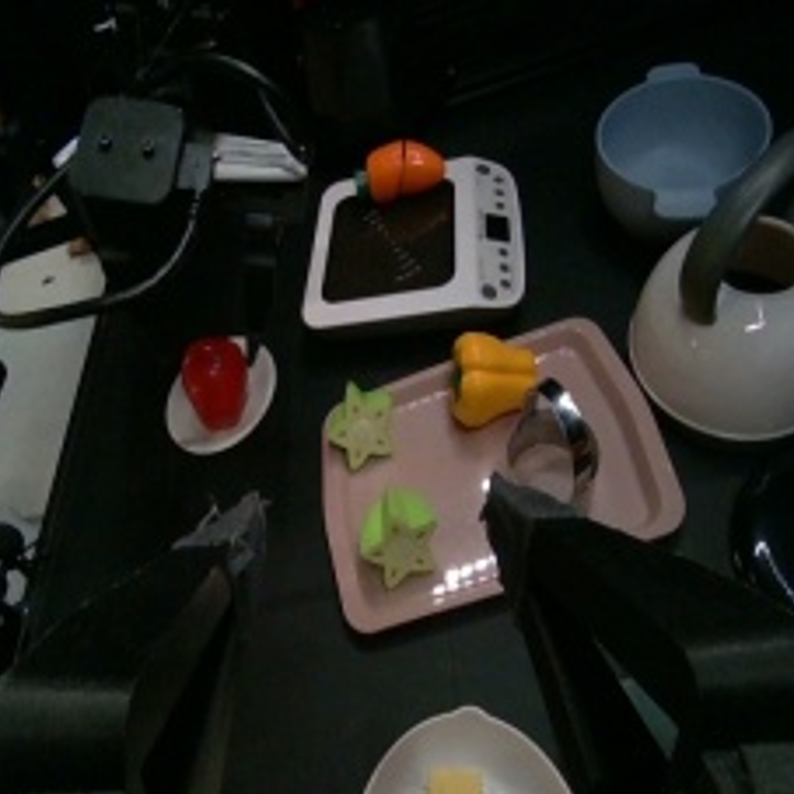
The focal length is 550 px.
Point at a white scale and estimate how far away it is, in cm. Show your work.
Position in the image: (414, 239)
Edges: (314, 254), (519, 236)
Size in the image = sqrt((519 - 314)^2 + (254 - 236)^2) = 206 px
True size ≈ 17.5 cm
Depth = focal length * true size / size in the image = 550 * 17.5 / 206 = 46.7 cm
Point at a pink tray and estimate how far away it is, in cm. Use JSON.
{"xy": [603, 491], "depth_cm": 34.5}
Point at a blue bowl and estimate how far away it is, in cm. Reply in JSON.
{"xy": [680, 141], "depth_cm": 45.4}
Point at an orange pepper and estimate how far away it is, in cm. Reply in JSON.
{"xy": [498, 372], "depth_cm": 37.7}
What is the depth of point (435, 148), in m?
0.58
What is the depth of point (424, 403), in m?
0.41
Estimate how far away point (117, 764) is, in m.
0.07
